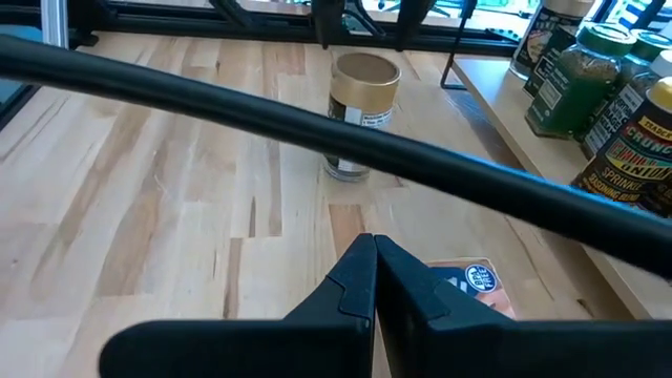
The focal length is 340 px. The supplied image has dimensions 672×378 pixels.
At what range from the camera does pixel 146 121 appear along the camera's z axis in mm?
380

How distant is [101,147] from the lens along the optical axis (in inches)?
13.43

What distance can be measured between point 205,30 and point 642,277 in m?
0.62

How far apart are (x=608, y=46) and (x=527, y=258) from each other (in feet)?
0.68

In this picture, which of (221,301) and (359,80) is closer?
(221,301)

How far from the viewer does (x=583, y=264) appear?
314mm

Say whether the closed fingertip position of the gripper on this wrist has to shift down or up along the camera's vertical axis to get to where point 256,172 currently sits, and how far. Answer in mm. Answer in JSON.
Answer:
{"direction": "up", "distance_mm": 37}

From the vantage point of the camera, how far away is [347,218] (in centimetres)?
31.7

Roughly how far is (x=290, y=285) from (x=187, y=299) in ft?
0.24

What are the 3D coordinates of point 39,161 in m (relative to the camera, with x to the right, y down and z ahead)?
(-0.286, -0.028, 0.318)

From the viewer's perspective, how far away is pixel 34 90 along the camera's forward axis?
39.2 centimetres

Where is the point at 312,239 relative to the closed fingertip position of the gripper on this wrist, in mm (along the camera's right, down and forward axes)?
(-37, 24, 186)

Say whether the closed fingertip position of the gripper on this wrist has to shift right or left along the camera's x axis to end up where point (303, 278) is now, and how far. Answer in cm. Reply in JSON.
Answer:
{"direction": "left", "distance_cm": 4.1}

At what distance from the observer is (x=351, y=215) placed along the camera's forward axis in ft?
1.05

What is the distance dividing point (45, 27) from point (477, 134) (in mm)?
574

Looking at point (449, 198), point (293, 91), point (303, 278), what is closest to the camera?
point (303, 278)

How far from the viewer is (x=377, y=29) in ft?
1.96

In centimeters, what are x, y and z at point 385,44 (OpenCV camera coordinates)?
(7.6, -25.9, 59.9)

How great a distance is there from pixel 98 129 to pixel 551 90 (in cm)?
48.2

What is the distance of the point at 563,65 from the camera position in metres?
0.34

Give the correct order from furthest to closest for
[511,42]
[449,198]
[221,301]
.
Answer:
[511,42] > [449,198] > [221,301]

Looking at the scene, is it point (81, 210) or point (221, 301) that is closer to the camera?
point (221, 301)

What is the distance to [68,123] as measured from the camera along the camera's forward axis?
360 mm

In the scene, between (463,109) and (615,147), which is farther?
(463,109)

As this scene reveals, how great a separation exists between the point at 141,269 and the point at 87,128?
0.20 metres

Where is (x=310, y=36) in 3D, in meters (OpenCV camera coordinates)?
(-0.055, -0.260, 0.570)

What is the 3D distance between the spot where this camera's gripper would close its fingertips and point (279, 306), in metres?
0.17
